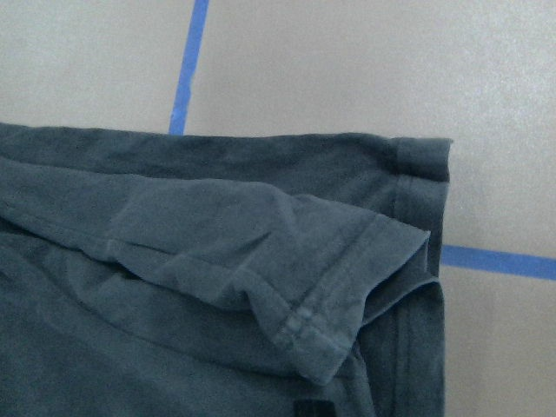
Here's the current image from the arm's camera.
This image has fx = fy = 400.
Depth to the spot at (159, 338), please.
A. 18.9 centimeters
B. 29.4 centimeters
A
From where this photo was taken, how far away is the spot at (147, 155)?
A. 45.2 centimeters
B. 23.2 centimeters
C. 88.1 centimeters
B
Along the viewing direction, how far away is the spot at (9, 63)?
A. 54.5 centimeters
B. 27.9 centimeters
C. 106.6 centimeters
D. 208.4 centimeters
B
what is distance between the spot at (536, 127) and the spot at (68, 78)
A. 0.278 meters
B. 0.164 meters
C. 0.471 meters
A
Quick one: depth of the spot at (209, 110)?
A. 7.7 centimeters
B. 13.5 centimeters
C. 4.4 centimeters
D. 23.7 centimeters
D
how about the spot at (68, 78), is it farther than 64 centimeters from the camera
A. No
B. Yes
A
